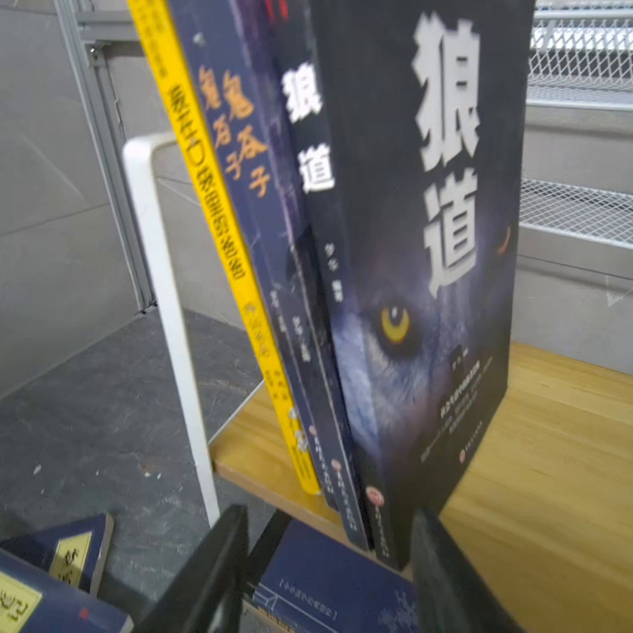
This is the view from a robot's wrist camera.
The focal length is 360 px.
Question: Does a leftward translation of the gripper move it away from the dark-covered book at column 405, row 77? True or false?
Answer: true

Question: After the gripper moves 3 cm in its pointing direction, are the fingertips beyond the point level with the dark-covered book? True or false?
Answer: false

